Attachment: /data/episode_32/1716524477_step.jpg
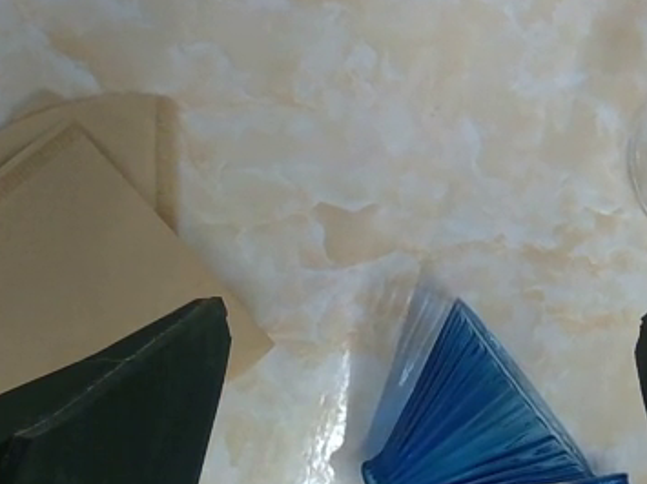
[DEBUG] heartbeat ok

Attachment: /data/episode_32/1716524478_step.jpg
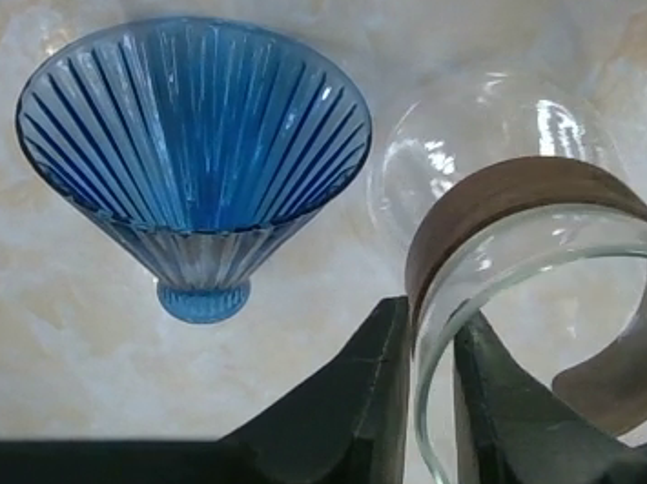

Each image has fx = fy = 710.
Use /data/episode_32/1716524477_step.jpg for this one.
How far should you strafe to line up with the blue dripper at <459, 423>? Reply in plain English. The left/right gap between the gripper fingers and the blue dripper at <459, 423> measures 14 millimetres right.
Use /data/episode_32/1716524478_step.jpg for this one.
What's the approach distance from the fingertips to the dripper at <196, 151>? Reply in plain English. The remaining forward travel before the fingers are even with the dripper at <196, 151> is 94 millimetres.
